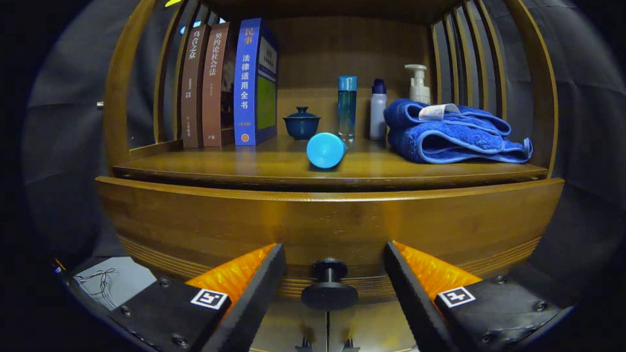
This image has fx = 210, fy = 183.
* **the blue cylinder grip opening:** 4cm
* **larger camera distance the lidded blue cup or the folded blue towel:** the lidded blue cup
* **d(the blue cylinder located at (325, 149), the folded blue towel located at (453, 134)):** 14cm
